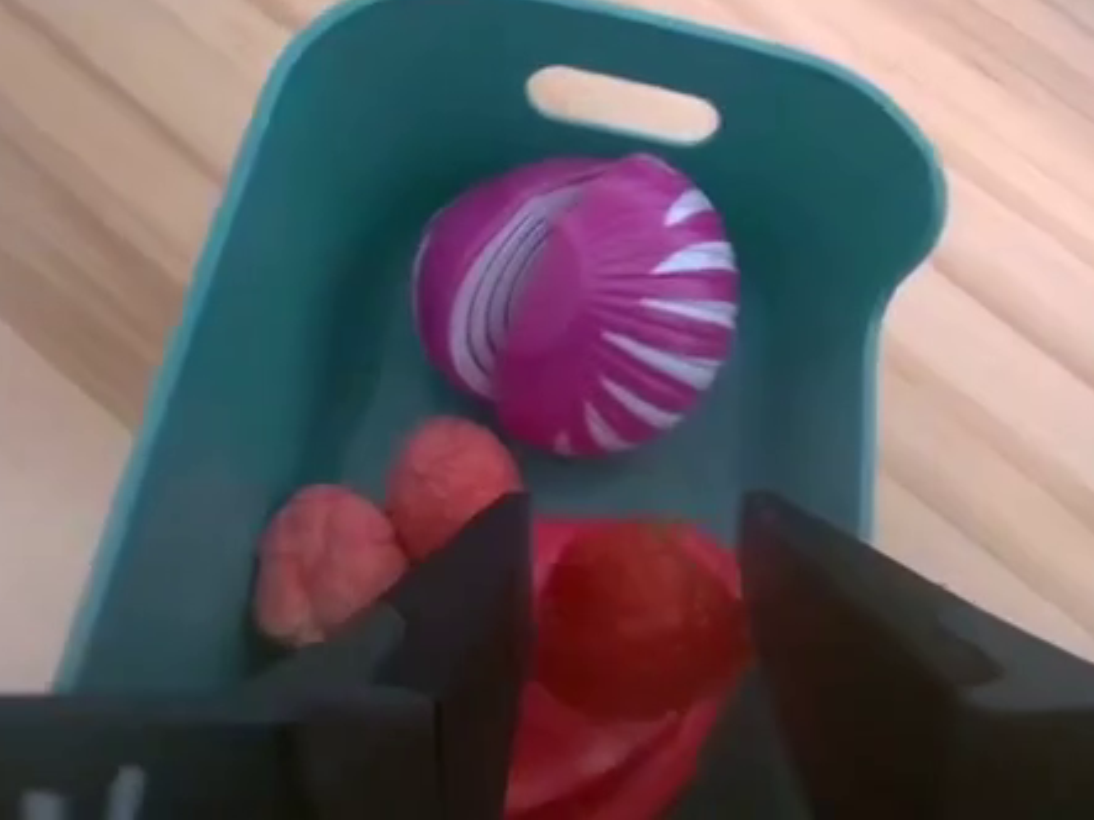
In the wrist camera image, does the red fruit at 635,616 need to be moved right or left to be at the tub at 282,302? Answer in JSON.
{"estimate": "left"}
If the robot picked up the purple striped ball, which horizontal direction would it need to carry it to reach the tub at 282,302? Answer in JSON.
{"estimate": "left"}
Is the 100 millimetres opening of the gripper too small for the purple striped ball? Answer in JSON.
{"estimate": false}
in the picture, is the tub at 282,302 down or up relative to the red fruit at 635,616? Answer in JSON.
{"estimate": "up"}
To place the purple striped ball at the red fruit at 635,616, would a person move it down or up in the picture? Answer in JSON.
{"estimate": "down"}
